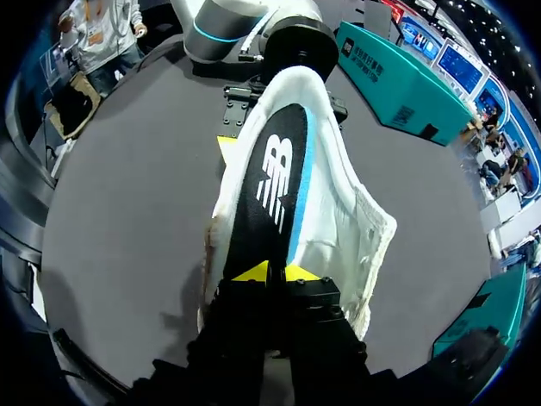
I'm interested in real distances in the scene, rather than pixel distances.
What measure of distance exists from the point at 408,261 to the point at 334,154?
7.18 inches

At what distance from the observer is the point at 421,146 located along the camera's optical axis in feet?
0.942

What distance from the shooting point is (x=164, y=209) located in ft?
0.556

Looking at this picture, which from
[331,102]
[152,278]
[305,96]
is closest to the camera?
[305,96]

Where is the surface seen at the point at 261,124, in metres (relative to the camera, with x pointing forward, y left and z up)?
(0.115, 0.006, 0.053)

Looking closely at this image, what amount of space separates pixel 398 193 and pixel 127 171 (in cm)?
37.4

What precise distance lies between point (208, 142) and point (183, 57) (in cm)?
37.0

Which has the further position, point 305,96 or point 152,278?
point 152,278

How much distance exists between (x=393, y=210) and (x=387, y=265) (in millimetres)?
75

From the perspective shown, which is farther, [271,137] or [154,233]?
[154,233]

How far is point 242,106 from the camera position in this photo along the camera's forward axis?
155mm

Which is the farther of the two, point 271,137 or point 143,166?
point 143,166

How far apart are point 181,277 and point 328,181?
0.151 m

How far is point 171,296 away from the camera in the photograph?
0.136 meters

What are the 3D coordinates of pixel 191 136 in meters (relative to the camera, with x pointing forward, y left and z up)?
(0.214, 0.104, 0.086)

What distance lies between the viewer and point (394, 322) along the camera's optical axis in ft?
0.463

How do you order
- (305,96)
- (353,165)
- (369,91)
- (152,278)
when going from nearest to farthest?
1. (305,96)
2. (152,278)
3. (353,165)
4. (369,91)

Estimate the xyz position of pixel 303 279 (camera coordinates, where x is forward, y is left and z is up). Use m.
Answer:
(0.089, -0.017, -0.040)

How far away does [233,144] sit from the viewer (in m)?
0.145

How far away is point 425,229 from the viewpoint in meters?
0.199

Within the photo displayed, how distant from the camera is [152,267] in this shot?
0.470ft

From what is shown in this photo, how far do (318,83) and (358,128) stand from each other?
0.208 meters

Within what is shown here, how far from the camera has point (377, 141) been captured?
0.848 ft
